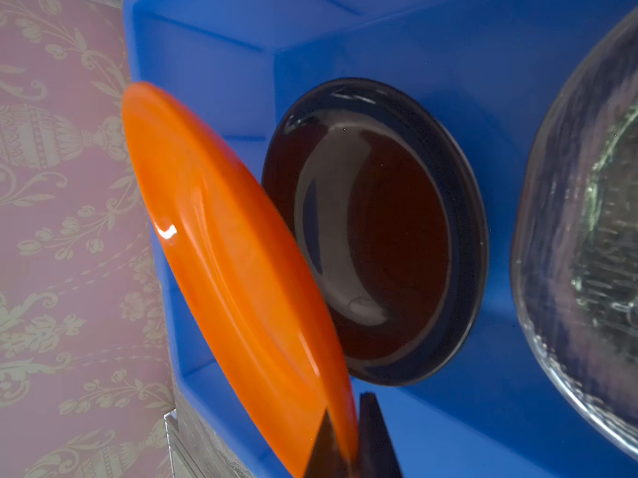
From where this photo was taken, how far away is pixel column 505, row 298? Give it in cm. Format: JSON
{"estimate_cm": 15.0}

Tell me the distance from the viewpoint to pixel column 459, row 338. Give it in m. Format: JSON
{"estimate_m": 0.137}

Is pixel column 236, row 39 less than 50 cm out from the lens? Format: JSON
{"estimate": true}

